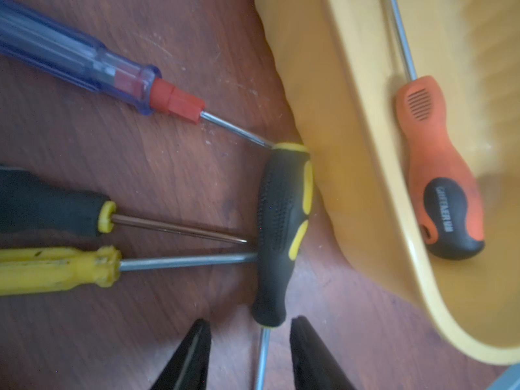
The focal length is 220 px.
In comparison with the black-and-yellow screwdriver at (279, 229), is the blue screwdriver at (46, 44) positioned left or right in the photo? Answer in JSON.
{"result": "left"}

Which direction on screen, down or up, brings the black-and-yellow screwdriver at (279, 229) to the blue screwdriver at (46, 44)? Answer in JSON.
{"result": "up"}

